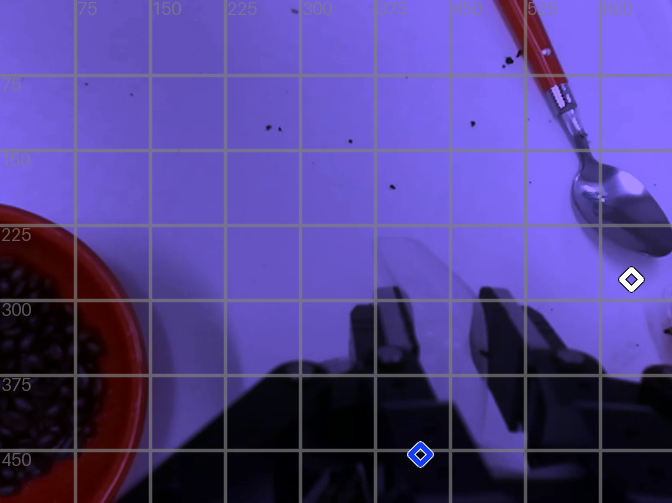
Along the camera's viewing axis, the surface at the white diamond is 0.338 meters out.
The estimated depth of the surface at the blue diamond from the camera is 0.093 meters.
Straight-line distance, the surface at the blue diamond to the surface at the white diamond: 0.287 meters.
